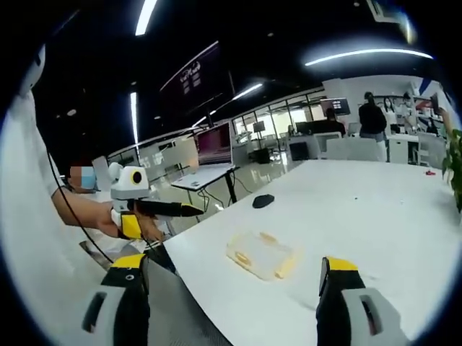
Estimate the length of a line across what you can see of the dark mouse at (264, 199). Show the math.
True size ≈ 10.0 cm
Edges: (252, 204), (274, 197)
Apparent size = √((274 - 252)² + (204 - 197)²) = 23 px
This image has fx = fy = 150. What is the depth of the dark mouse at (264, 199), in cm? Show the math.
Depth = focal length × true size / apparent size = 150 × 10.0 / 23 = 65.2 cm
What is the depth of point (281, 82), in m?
3.97
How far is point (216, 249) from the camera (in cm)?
43.3
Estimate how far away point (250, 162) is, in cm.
562.2
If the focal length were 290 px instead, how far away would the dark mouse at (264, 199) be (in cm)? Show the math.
Depth = focal length × true size / apparent size = 290 × 10.0 / 23 = 126.1 cm
